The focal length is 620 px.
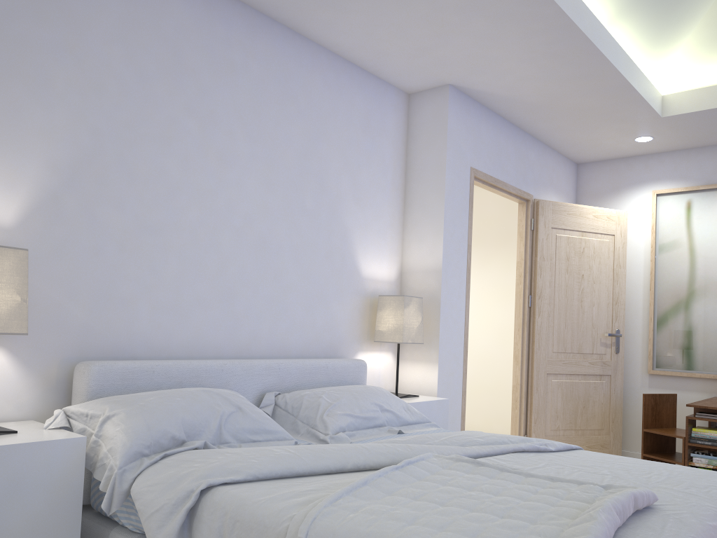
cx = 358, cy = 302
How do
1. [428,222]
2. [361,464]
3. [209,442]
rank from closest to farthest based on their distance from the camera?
[361,464], [209,442], [428,222]

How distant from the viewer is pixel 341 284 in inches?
137

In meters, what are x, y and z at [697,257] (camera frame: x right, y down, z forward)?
(2.59, -0.34, 4.74)

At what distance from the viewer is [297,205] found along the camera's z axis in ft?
10.6

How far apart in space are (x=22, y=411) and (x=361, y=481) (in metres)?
1.31

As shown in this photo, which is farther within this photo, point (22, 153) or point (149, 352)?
point (149, 352)

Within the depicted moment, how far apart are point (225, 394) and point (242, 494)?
0.72 metres

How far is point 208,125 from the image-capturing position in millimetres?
2795

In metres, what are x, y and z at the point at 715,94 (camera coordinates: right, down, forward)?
(2.30, -1.33, 3.99)

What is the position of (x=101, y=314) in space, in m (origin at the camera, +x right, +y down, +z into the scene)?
(-1.00, 0.05, 2.41)

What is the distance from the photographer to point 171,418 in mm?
2078

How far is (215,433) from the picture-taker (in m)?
2.19

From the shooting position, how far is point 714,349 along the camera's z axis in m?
4.62

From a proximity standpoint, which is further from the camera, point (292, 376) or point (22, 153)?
point (292, 376)

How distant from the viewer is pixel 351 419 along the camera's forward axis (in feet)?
8.96

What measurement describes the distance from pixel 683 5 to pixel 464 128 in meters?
1.41

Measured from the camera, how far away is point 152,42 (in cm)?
258

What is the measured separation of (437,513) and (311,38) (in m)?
2.64

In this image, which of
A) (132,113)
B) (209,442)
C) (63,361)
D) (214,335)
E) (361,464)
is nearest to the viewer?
(361,464)

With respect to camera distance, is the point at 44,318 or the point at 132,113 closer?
the point at 44,318

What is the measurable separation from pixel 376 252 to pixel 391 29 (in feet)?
4.06

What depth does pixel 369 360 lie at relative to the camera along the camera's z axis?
3686mm

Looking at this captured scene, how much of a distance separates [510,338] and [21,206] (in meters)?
4.40
